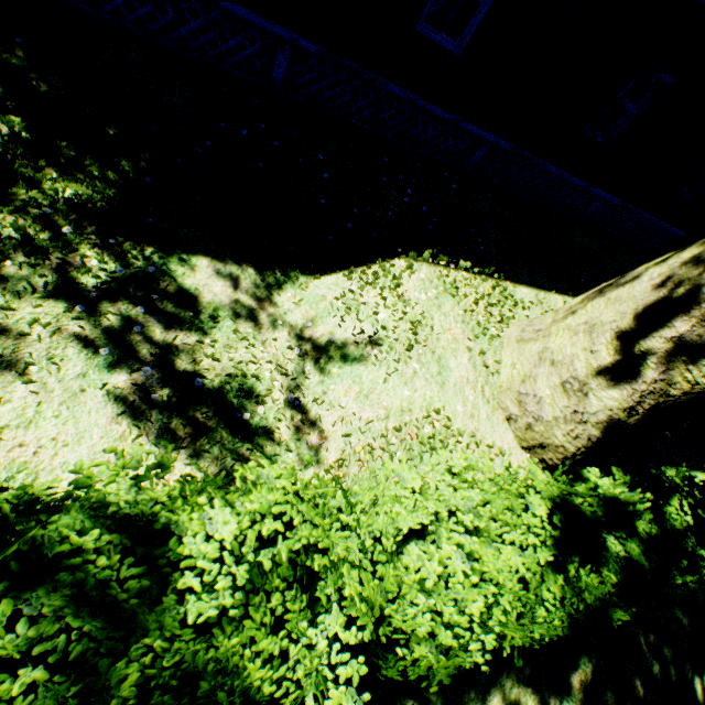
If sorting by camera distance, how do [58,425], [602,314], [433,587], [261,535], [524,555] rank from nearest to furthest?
[261,535]
[433,587]
[524,555]
[58,425]
[602,314]

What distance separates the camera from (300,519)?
1.86 meters

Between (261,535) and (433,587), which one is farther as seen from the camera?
(433,587)

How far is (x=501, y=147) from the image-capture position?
8.67 metres

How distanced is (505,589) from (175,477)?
2.88 m

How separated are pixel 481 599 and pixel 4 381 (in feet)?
13.6

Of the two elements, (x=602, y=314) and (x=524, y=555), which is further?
(x=602, y=314)

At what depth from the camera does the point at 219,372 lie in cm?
394

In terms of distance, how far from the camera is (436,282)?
18.8ft

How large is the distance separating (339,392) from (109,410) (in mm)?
2355

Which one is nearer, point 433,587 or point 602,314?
point 433,587

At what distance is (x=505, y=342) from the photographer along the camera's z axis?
5.81 metres

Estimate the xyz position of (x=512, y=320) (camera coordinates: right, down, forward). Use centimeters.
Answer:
(285, -58, 626)

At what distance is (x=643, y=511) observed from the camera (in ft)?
11.5

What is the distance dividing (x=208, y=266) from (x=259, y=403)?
1.92m

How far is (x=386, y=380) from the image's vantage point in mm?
4410

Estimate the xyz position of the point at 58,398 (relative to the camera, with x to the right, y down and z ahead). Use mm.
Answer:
(-2640, 411, 3170)

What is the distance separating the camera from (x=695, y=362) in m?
3.80

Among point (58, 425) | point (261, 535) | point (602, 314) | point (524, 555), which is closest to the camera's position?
point (261, 535)

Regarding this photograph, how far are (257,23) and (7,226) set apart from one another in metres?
4.99

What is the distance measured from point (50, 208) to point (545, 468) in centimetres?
684

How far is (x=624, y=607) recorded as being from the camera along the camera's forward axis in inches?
111

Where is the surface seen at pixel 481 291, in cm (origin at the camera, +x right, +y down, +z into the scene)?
(228, -108, 622)
